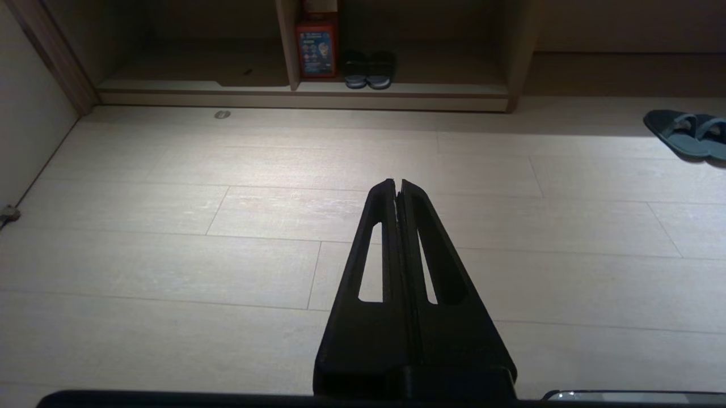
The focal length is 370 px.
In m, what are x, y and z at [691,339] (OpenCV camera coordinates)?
(0.680, 0.272, 0.761)

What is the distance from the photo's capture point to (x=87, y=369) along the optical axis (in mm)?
755

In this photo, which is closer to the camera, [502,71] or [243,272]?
[243,272]

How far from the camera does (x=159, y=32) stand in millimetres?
1767

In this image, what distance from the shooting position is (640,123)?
1295 millimetres

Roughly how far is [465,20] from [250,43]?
3.181ft

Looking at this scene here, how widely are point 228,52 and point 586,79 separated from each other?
152.8cm

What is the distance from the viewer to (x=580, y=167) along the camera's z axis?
1.144 meters

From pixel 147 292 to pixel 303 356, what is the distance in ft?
1.393

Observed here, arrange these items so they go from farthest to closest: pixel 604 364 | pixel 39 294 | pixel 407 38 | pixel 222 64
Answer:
pixel 407 38, pixel 222 64, pixel 39 294, pixel 604 364

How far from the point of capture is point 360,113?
1389 millimetres

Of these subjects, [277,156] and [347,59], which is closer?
[277,156]

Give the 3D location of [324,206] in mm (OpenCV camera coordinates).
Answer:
(-114, -6, 1056)

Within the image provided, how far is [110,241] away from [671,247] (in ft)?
4.807

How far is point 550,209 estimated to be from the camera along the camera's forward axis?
1026 millimetres

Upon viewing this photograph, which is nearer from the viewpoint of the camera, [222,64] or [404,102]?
[404,102]

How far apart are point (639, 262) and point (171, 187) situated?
130.7 centimetres

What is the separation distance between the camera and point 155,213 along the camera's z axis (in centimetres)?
105.2

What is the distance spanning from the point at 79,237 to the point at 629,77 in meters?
2.045

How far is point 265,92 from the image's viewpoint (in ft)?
4.556

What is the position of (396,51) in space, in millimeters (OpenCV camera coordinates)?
(140, -679, 1583)

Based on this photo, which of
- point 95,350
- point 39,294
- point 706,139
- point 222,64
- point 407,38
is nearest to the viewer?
point 95,350

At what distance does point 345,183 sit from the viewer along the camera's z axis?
1.119 m
